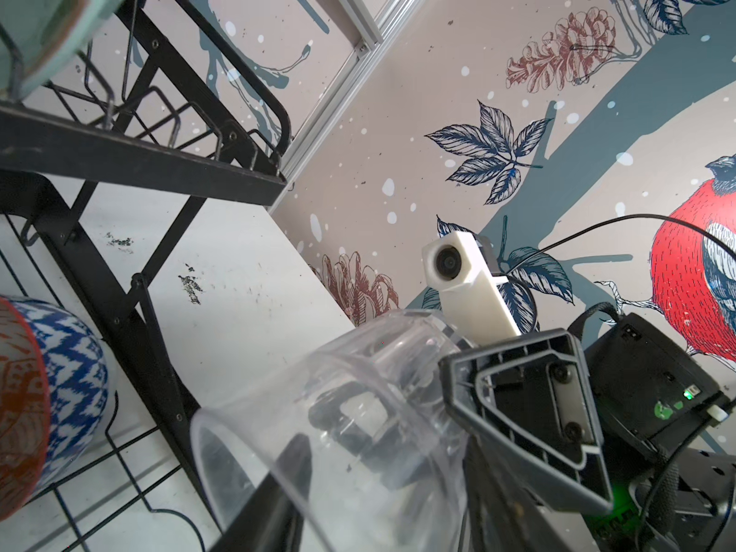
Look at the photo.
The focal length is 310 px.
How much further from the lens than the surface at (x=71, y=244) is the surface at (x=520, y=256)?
25.9cm.
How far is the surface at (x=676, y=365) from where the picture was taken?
16.3cm.
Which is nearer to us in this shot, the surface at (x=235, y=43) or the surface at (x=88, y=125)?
The surface at (x=88, y=125).
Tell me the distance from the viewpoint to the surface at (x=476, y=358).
11.0cm.
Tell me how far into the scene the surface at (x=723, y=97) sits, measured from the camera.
41.6cm.
